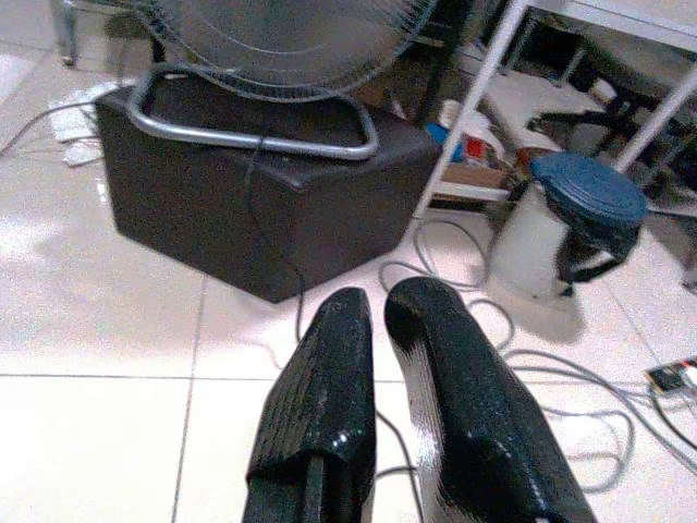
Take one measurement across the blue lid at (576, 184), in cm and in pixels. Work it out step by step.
Physical size ≈ 25.4 cm
Endpoints: (530, 168), (645, 209)
Size in pixels = √((645 − 530)² + (209 − 168)²) = 122 px
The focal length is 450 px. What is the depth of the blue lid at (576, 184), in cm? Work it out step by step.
Distance = focal length × physical size ÷ size in pixels = 450 × 25.4 ÷ 122 = 93.7 cm
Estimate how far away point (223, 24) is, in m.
0.62
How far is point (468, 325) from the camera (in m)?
0.08
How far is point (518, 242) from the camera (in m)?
1.08
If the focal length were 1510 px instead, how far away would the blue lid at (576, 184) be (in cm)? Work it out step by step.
Distance = focal length × physical size ÷ size in pixels = 1510 × 25.4 ÷ 122 = 314.4 cm
